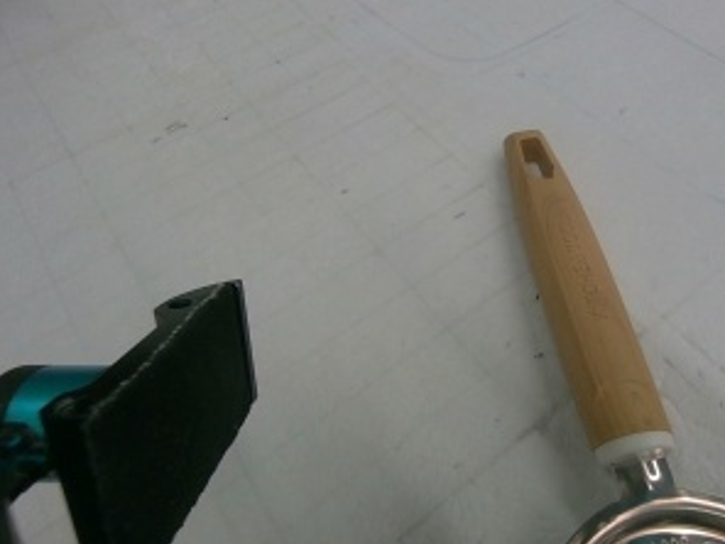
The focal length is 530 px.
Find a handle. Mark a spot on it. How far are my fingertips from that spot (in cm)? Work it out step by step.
Where the fingertips would meet: pixel (479, 309), depth ~ 11.2 cm
Handle: pixel (598, 346), depth ~ 14.1 cm
Forward = object depth - fingertip depth = 14.1 - 11.2 = 2.9 cm
Right of the fingertips ~ 3.4 cm
Down from the fingertips ~ 1.2 cm
Total distance = sqrt(forward**2 + right**2 + down**2) = sqrt(2.9**2 + 3.4**2 + 1.2**2) = 4.6 cm
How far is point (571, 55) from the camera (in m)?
0.23
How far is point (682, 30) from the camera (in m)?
0.24
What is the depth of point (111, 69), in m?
0.24
